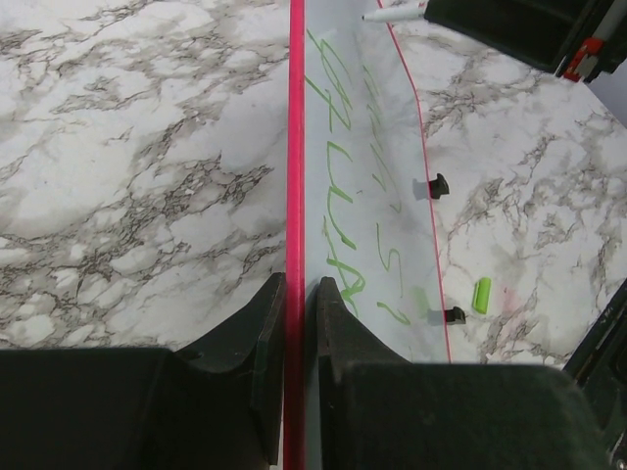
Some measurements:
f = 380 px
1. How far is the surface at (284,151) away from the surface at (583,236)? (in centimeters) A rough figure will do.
41 centimeters
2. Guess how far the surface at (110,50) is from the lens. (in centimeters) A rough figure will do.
41 centimeters
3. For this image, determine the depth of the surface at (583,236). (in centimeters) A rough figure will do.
51 centimeters
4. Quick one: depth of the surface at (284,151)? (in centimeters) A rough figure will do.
42 centimeters
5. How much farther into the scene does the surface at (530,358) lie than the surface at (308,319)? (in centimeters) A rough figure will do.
29 centimeters
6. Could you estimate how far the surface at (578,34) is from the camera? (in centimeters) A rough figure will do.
18 centimeters
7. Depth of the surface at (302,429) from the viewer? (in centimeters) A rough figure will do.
11 centimeters
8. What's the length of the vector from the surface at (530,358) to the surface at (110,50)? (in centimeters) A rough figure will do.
57 centimeters
